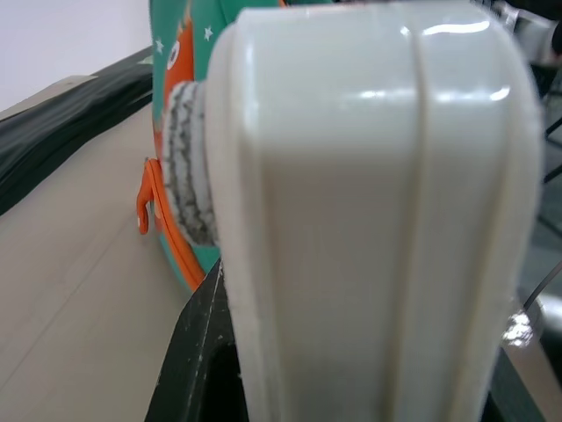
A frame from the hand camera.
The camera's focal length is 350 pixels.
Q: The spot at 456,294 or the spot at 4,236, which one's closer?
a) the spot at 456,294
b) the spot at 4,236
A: a)
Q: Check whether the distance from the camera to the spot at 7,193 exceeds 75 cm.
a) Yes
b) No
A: b)
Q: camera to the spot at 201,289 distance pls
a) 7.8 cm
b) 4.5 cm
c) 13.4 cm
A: a)
